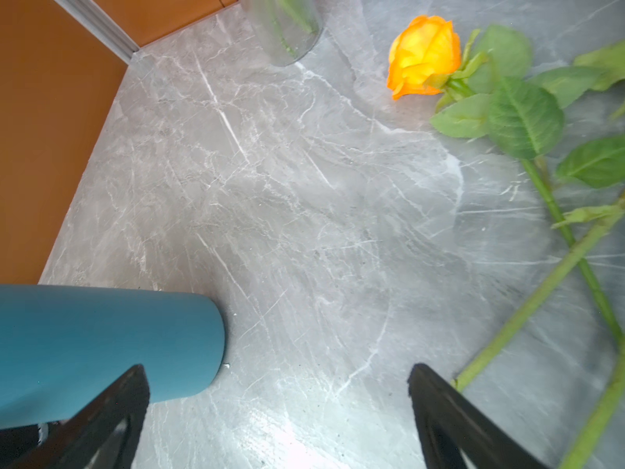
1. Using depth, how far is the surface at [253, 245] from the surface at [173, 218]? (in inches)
6 in
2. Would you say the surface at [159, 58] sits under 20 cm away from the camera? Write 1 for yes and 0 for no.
0
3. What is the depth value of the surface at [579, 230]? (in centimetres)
20 cm
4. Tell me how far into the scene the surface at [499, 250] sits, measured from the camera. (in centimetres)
22 cm
